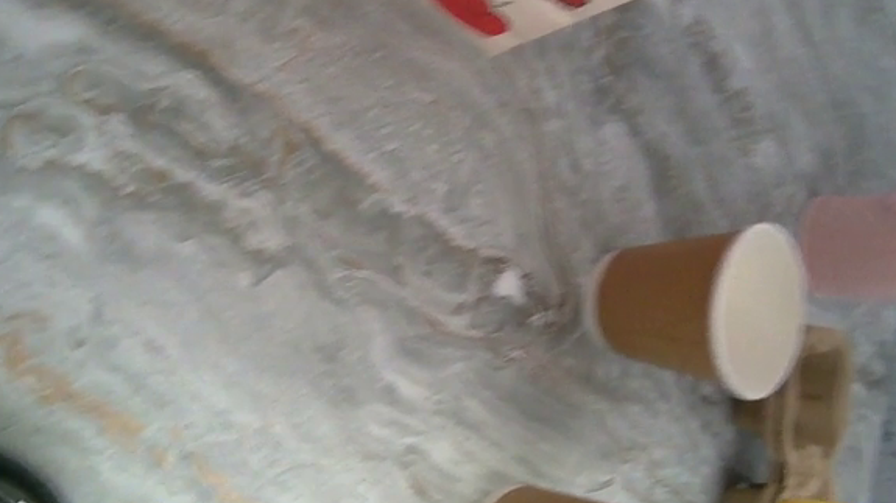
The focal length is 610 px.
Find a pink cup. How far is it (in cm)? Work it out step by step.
Pixel: (879, 246)
Edge pixels: (874, 196), (874, 299)
Size in the image = 299 − 196 = 103 px
Real size ≈ 8.3 cm
Distance = focal length × real size ÷ size in the image = 610 × 8.3 ÷ 103 = 49.2 cm
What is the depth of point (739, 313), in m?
0.290
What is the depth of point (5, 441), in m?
0.195
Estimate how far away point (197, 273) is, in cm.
22.8
